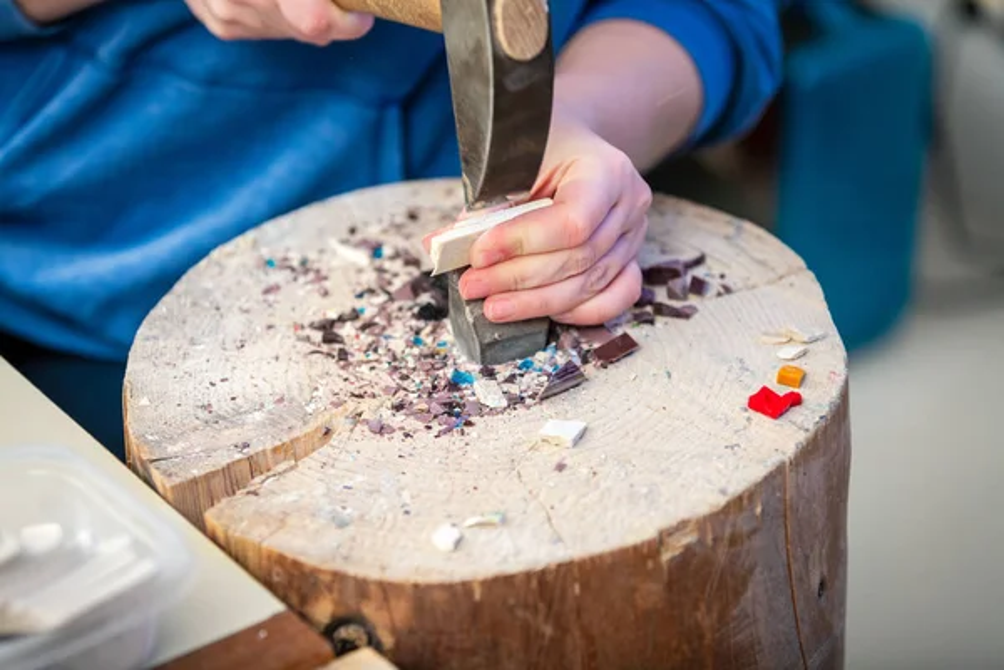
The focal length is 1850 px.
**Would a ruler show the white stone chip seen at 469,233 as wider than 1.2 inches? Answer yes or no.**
no

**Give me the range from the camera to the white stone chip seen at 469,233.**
33.0 inches

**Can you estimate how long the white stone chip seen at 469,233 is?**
2.4 inches

